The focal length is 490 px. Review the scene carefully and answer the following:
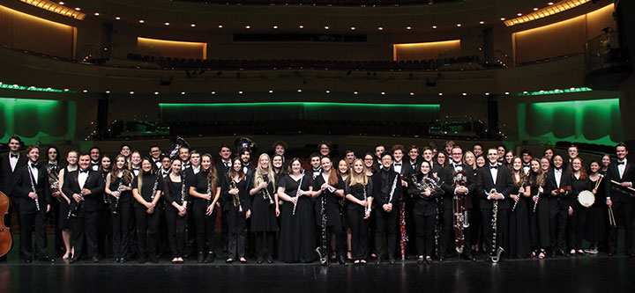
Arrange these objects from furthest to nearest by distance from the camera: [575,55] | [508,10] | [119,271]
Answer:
[508,10]
[575,55]
[119,271]

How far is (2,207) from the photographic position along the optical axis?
253 inches

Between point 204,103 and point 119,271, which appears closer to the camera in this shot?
point 119,271

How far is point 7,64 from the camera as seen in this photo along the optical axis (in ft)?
51.1

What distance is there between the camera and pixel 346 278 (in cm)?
611

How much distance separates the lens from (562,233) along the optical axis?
7270mm

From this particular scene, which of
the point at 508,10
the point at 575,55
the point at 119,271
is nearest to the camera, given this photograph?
the point at 119,271

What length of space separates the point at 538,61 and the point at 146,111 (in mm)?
17438

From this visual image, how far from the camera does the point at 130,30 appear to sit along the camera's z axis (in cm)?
2334

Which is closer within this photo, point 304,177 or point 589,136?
point 304,177

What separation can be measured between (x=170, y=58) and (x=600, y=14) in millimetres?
18586

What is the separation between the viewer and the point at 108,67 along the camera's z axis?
20.2 metres

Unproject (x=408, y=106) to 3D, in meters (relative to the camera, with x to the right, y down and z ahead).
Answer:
(4.61, -2.00, 24.69)

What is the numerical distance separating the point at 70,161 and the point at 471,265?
19.2ft

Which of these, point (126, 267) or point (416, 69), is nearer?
point (126, 267)

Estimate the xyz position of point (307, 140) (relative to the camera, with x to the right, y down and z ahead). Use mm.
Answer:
(-448, -273, 21609)

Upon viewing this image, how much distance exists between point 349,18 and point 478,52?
21.3 feet

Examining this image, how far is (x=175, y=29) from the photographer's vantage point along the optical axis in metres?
24.3

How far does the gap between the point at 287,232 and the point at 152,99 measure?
1843 cm

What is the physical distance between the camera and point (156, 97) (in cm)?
2347

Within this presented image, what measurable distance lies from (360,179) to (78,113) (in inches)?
706

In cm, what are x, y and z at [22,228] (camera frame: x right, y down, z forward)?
(-421, 117, 698)

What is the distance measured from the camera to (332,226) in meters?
6.97
